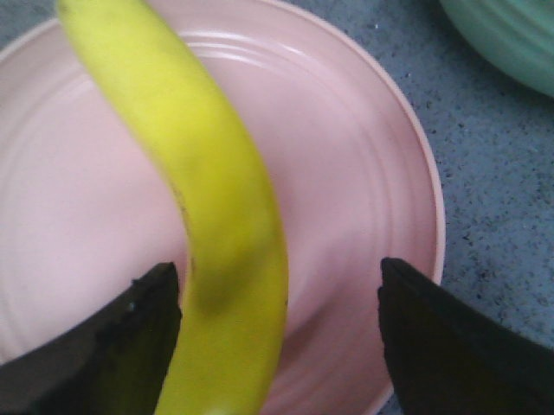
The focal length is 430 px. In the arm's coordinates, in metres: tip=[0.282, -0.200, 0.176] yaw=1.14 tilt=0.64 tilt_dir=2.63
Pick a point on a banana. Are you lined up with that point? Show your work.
Banana: at (171, 105)
Spot straight below the gripper: (267, 311)
Gap right in the picture ≈ -0.038 m
Gap up in the picture ≈ 0.071 m
Picture right, in the arm's axes = (cos(yaw), sin(yaw)) = (cos(1.14), sin(1.14)) = (0.418, 0.909)
Picture up, in the arm's axes = (-sin(yaw), cos(yaw)) = (-0.909, 0.418)
Move = gap right · picture right + gap up · picture up = -0.038 · (0.418, 0.909) + 0.071 · (-0.909, 0.418) = (-0.080, -0.005) m
Goal = tip + move = (0.282, -0.200) + (-0.080, -0.005) = (0.202, -0.205) m
Length of the move = √((-0.080)² + (-0.005)²) = 0.080 m
Lined up (within 0.02 m)? 0.080 ≥ 0.02, so no
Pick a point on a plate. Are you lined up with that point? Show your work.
Plate: at (89, 213)
Spot straight below the gripper: (267, 311)
Gap right in the picture ≈ -0.074 m
Gap up in the picture ≈ 0.037 m
Picture right, in the arm's axes = (cos(yaw), sin(yaw)) = (cos(1.14), sin(1.14)) = (0.418, 0.909)
Picture up, in the arm's axes = (-sin(yaw), cos(yaw)) = (-0.909, 0.418)
Move = gap right · picture right + gap up · picture up = -0.074 · (0.418, 0.909) + 0.037 · (-0.909, 0.418) = (-0.065, -0.052) m
Goal = tip + move = (0.282, -0.200) + (-0.065, -0.052) = (0.217, -0.252) m
Length of the move = √((-0.065)² + (-0.052)²) = 0.083 m
Lined up (within 0.02 m)? 0.083 ≥ 0.02, so no
